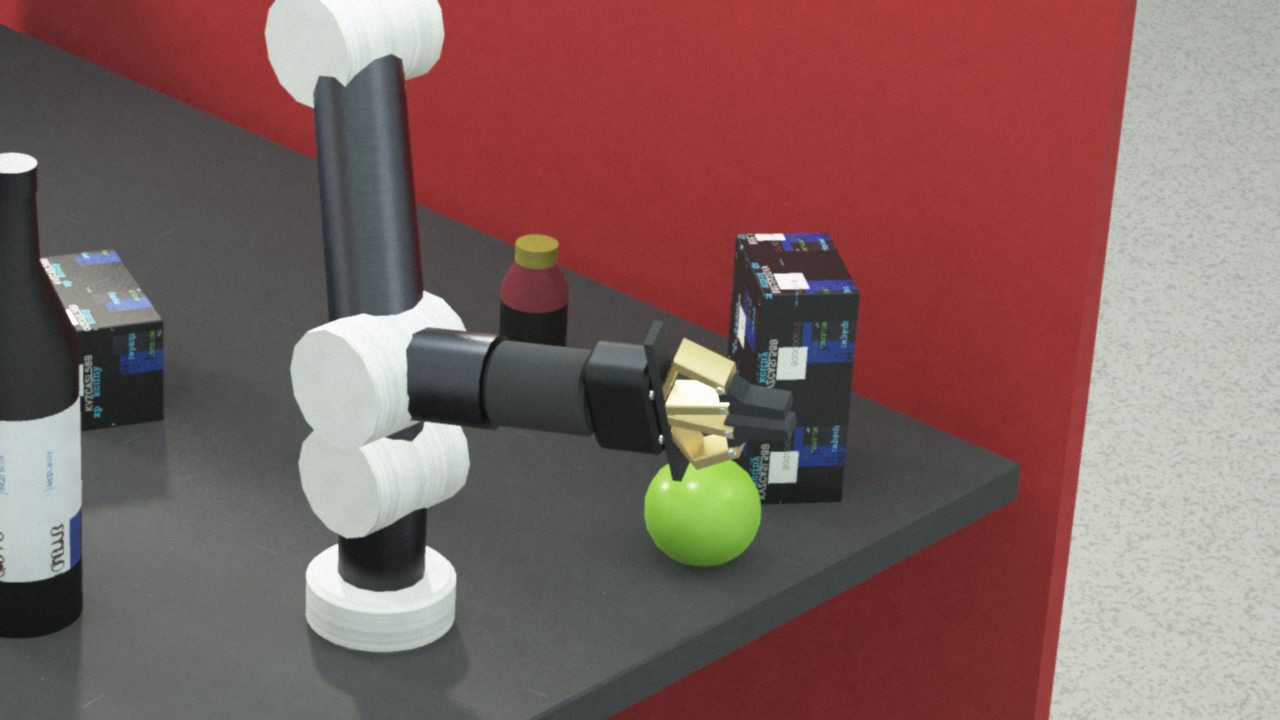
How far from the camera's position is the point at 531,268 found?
8.289 ft

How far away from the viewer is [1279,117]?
223.76 inches

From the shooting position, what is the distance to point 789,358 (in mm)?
2380

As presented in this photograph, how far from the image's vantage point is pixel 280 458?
244.8 cm

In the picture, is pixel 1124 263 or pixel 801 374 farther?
pixel 1124 263

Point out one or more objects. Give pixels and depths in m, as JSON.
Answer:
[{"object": "box", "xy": [111, 339], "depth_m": 2.445}]

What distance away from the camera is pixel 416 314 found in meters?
2.04

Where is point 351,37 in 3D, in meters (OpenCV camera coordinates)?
(-0.165, -0.185, 2.067)

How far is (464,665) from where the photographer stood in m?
2.22

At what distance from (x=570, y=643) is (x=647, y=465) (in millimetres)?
248

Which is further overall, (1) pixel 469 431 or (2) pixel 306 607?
(1) pixel 469 431

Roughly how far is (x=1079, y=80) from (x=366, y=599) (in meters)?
0.61

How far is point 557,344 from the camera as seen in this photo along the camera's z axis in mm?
2551

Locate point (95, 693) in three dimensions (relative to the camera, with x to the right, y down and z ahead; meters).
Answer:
(-0.327, 0.200, 2.165)

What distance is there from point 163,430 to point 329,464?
1.044 ft

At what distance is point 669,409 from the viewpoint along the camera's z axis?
1977 millimetres

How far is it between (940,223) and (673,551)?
0.36 meters
